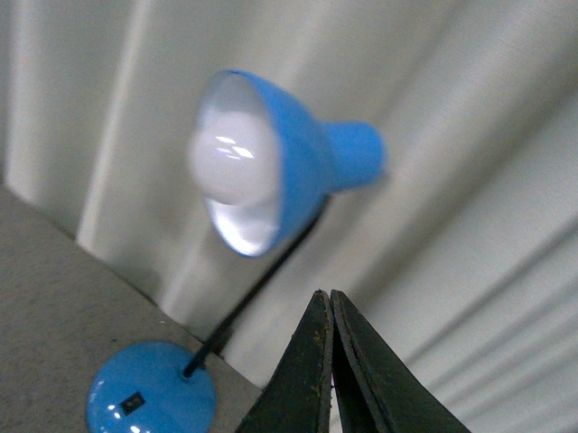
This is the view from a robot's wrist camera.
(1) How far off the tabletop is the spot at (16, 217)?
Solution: Its height is 0.0 cm.
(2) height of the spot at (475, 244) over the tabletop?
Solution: Its height is 34.3 cm.
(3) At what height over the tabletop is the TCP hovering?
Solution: I'd estimate 36.5 cm.
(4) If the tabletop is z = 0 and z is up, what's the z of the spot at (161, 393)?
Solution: Its height is 2.8 cm.
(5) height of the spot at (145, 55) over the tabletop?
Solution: Its height is 31.1 cm.
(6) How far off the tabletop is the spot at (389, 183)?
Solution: Its height is 34.5 cm.
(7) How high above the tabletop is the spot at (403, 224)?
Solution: Its height is 31.8 cm.
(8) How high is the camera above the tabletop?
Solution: The camera is at 42.5 cm.
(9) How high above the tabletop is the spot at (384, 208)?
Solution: Its height is 32.4 cm.
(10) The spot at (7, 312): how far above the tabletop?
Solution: Its height is 0.0 cm.
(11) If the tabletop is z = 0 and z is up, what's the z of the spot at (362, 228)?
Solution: Its height is 29.4 cm.
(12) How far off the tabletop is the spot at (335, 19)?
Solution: It's 42.8 cm up.
